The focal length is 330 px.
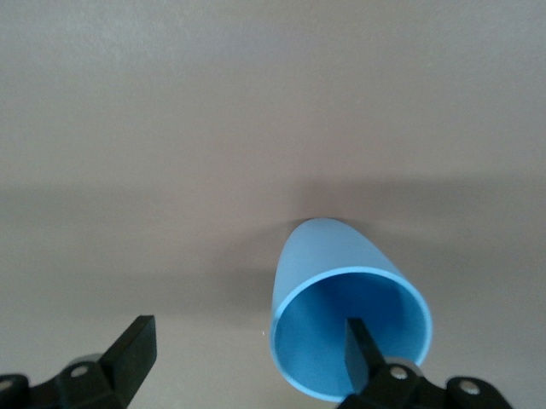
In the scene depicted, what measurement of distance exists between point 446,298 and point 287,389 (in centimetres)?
16.2

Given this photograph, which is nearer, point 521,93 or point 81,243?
point 521,93

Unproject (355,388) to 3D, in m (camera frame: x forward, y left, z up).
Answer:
(0.128, -0.031, -0.072)

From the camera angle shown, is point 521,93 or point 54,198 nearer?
point 521,93

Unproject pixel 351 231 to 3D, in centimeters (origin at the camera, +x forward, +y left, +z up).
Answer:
(22.0, -5.0, -1.7)

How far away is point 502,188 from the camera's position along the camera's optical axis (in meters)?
0.240

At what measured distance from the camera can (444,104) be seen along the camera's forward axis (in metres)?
0.223

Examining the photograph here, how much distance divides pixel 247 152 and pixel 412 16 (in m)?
0.138

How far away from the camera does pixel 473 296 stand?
0.267 meters

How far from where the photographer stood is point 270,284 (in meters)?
0.268

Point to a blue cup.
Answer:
(342, 319)

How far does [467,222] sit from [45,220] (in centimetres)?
32.5

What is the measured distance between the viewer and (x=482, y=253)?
10.05 inches

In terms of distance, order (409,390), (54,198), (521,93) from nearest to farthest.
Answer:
1. (409,390)
2. (521,93)
3. (54,198)

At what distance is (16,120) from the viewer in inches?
9.17

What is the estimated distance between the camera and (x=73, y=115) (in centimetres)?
23.1

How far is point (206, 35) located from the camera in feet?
0.701

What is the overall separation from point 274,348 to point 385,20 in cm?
20.6
